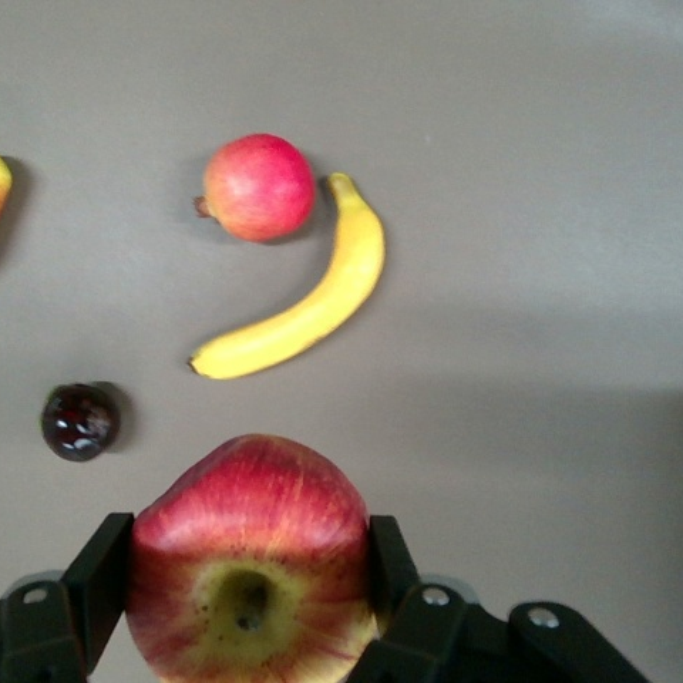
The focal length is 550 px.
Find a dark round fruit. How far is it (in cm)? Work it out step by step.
Position in the image: (81, 421)
Edge pixels: (41, 423), (120, 423)
Size in the image = 120 − 41 = 79 px
Real size ≈ 5.8 cm
Distance from the camera = focal length × real size / size in the image = 550 × 5.8 / 79 = 40.4 cm
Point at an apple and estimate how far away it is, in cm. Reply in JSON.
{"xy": [249, 548], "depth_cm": 12.8}
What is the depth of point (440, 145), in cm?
42.7
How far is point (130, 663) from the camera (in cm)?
49.9
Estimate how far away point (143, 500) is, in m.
0.478
